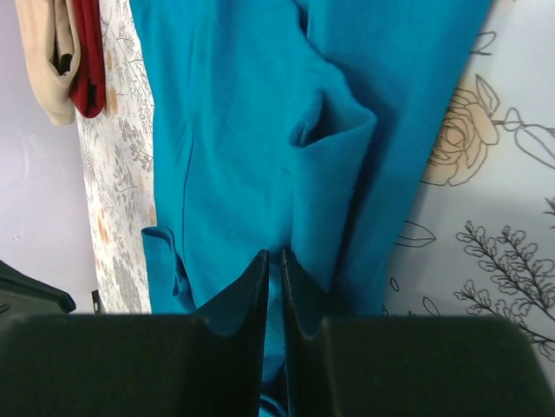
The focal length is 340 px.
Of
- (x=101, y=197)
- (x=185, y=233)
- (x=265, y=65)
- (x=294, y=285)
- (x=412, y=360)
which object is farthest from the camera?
(x=101, y=197)

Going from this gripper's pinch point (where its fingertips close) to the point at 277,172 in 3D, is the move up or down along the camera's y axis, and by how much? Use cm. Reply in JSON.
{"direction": "up", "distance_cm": 3.6}

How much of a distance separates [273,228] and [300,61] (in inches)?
2.61

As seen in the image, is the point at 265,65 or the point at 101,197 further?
the point at 101,197

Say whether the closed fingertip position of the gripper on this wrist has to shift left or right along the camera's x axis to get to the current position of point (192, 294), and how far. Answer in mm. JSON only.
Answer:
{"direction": "left", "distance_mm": 53}

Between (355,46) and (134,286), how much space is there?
0.414 metres

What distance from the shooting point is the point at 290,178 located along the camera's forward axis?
135mm

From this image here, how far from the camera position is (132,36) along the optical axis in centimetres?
27.5

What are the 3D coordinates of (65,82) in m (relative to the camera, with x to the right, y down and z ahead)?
(-0.221, -0.135, 0.350)

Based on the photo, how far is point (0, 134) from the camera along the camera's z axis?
573 millimetres

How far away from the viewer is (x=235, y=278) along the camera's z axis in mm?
175

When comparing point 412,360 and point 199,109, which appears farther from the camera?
point 199,109

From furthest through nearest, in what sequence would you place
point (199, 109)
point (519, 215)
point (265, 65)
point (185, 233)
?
point (185, 233), point (199, 109), point (265, 65), point (519, 215)

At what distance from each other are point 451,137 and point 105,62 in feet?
1.257

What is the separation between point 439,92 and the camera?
0.087m

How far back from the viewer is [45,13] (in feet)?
1.121

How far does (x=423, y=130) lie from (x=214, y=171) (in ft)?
0.361

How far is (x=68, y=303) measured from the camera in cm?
21.8

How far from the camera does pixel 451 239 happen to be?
0.303 ft

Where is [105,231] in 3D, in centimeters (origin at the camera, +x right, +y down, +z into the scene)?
(-27.9, 3.1, 54.9)

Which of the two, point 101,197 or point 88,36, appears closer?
point 88,36

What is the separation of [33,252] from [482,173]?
2.656ft

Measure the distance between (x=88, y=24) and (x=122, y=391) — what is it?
418mm

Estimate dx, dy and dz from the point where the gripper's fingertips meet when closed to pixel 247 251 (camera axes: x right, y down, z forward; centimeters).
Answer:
(-1.3, 0.0, 1.5)

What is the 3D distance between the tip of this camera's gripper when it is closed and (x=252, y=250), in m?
0.016

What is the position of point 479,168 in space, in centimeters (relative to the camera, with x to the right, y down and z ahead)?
(5.0, -1.1, 8.3)

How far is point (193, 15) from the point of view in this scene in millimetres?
170
